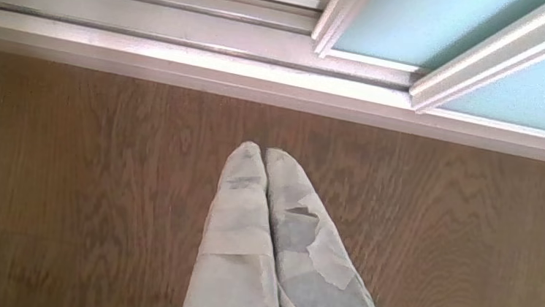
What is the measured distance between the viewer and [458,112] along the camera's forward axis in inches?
20.24

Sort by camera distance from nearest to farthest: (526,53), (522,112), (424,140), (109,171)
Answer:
1. (526,53)
2. (522,112)
3. (109,171)
4. (424,140)

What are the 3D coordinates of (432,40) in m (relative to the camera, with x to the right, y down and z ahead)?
(0.140, -0.099, 0.443)

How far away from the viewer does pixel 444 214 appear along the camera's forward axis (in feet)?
1.96

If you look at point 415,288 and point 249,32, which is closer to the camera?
point 249,32

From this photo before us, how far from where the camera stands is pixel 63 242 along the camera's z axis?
51.9 cm

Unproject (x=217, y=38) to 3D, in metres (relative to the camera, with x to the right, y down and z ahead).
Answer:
(-0.060, -0.121, 0.506)

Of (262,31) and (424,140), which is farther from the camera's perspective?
(424,140)

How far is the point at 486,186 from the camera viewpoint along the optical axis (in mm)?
610

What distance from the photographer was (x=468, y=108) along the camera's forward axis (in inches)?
19.43

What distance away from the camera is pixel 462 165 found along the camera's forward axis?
1.990ft

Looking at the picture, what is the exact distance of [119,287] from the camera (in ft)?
1.72

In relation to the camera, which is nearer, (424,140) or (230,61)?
(230,61)

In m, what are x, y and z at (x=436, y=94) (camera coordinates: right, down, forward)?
(0.154, -0.055, 0.472)

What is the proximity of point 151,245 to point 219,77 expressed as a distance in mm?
209

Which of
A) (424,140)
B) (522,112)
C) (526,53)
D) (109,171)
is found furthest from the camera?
(424,140)

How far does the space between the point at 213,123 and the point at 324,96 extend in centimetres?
13.2

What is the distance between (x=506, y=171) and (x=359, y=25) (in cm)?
31.3

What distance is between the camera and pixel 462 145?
0.61 meters

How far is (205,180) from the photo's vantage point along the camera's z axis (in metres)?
0.55

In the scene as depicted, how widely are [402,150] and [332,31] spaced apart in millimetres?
206

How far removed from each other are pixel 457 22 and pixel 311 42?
0.16m

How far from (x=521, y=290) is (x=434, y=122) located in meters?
0.25
